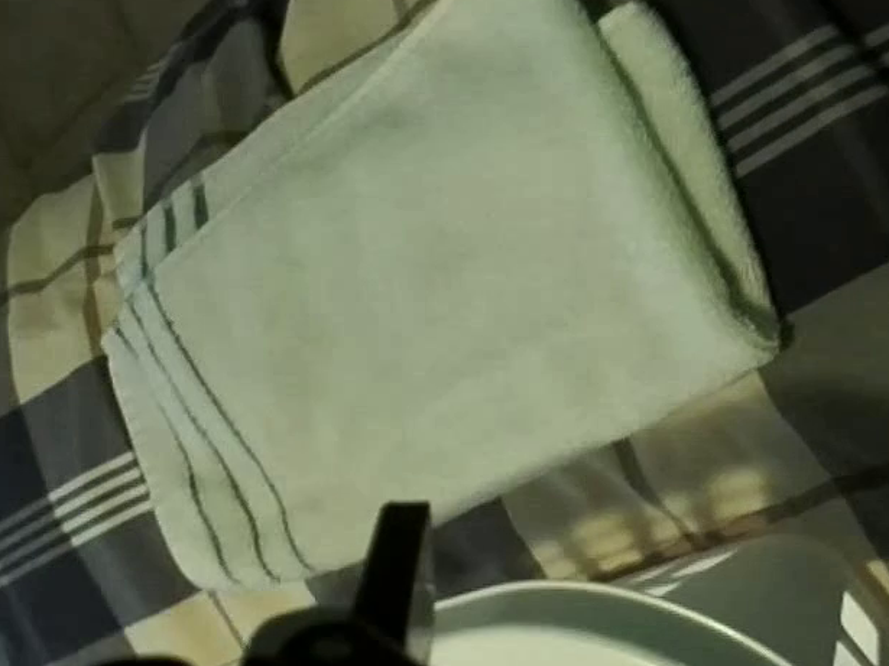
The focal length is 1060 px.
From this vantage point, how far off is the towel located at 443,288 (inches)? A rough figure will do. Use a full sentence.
The estimated depth of the towel located at 443,288 from the camera is 20 inches.

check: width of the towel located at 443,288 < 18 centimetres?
no

